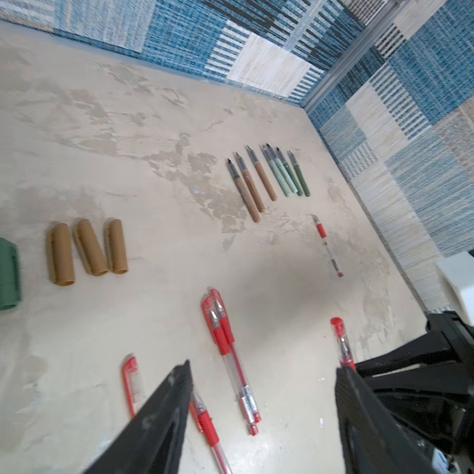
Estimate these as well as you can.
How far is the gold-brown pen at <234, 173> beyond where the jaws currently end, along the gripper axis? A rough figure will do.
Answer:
0.41 m
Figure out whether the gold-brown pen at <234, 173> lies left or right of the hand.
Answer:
left
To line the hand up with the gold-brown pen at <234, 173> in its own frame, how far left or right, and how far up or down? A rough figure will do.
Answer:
left: 0.05 m, down: 0.04 m
